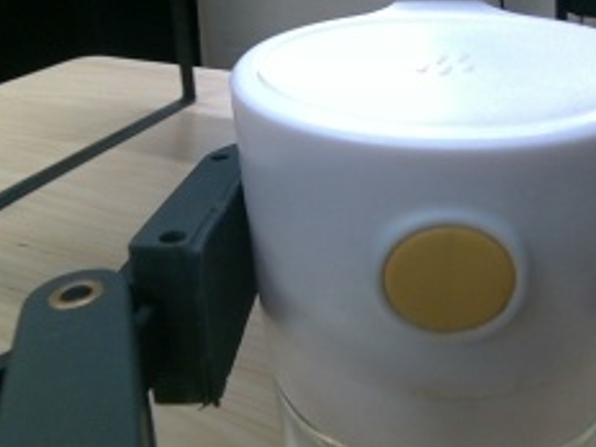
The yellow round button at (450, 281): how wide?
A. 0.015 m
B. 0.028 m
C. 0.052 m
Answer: A.
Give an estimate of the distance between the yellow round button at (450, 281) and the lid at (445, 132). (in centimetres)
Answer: 1.7 cm
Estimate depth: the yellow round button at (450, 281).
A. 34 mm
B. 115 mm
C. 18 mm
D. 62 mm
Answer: D.
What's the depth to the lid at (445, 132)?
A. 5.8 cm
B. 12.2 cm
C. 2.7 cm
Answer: A.
